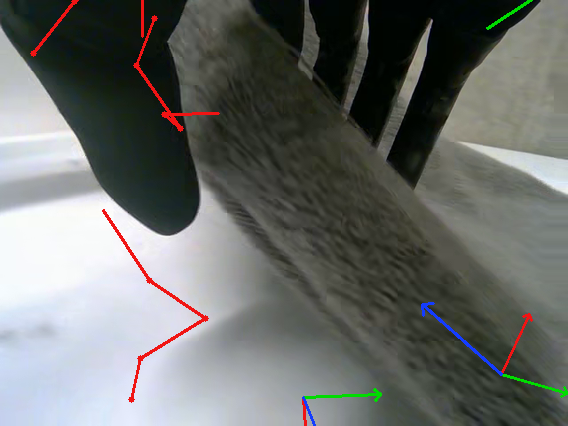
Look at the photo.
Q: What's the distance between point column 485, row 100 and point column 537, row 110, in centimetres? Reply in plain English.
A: My estimate is 7.8 centimetres.
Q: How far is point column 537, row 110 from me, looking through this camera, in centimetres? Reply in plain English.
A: Maybe 54.3 centimetres.
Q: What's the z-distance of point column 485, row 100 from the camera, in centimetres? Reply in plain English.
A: 58.9 centimetres, roughly.
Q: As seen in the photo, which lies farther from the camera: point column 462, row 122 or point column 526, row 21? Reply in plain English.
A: Point column 462, row 122 lies farther out.
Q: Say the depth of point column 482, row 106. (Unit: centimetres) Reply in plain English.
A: Looks like 59.5 centimetres.
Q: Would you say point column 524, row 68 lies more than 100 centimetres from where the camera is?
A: no
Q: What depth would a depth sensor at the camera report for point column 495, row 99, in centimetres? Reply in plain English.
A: Around 57.9 centimetres.
